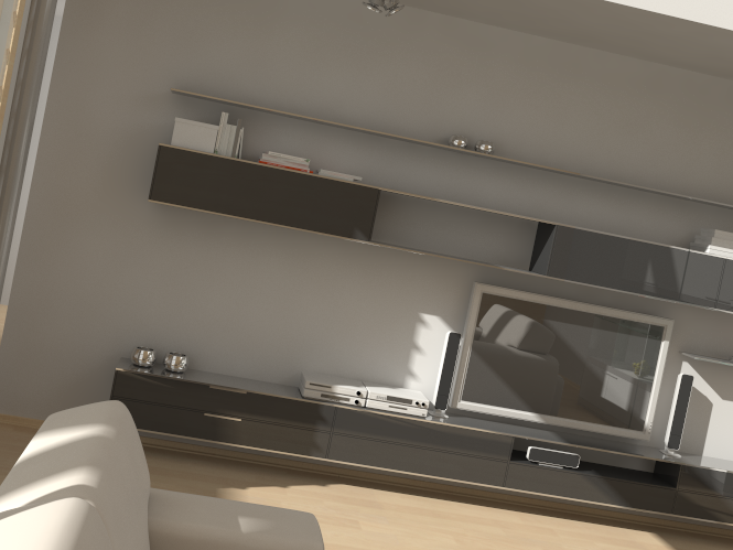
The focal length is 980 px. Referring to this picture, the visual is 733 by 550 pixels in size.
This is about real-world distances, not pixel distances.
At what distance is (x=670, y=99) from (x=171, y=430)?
3429mm

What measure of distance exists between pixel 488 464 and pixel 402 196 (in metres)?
1.57

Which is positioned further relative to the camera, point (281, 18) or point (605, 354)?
point (605, 354)

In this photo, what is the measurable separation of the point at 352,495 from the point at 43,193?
7.69ft

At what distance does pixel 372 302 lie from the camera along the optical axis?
18.4ft

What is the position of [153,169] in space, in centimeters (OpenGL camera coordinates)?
(-117, 58, -534)

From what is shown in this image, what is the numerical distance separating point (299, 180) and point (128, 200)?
0.97m

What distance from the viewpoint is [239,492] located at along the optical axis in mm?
5004

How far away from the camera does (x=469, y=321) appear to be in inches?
221

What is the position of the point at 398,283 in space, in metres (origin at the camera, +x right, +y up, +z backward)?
(0.18, -0.05, -5.62)

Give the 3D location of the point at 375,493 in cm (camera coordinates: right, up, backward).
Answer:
(5, -120, -547)

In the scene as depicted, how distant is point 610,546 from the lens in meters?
5.40

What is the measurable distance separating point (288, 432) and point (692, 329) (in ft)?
8.24

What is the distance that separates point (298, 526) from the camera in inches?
116

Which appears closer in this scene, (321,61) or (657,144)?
(321,61)

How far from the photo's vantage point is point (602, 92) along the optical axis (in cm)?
569

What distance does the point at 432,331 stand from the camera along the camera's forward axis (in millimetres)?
5681

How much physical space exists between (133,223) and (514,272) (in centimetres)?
219

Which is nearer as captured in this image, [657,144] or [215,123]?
[215,123]

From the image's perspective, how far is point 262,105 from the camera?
5399mm

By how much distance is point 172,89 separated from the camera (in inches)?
201
